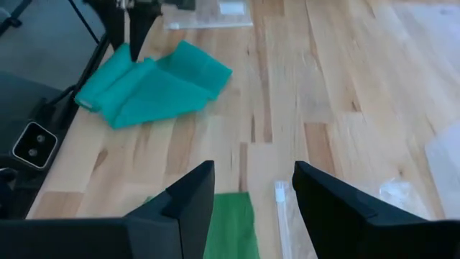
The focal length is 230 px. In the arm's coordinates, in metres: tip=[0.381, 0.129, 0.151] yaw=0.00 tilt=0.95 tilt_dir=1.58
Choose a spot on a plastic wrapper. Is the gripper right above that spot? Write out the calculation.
Plastic wrapper: at (216, 14)
Where the gripper would land: (244, 232)
Offset right in the image ≈ -0.047 m
Offset up in the image ≈ 0.385 m
Image right, in the arm's axes = (cos(yaw), sin(yaw)) = (cos(0.00), sin(0.00)) = (1.000, 0.000)
Image up, in the arm's axes = (-sin(yaw), cos(yaw)) = (0.000, 1.000)
Move = offset right × image right + offset up × image up = -0.047 × (1.000, 0.000) + 0.385 × (0.000, 1.000) = (-0.047, 0.385) m
Goal = tip + move = (0.381, 0.129) + (-0.047, 0.385) = (0.334, 0.514) m
Distance to move = √((-0.047)² + 0.385²) = 0.388 m
Lined up (within 0.02 m)? 0.388 ≥ 0.02, so no
